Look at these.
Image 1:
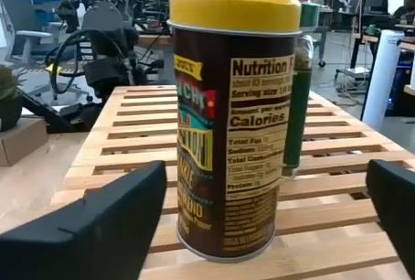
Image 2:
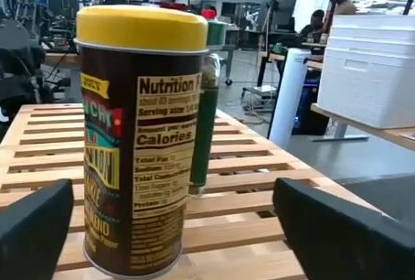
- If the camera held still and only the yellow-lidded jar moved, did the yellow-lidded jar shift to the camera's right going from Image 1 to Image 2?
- no
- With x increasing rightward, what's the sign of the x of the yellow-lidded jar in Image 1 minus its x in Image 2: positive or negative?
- positive
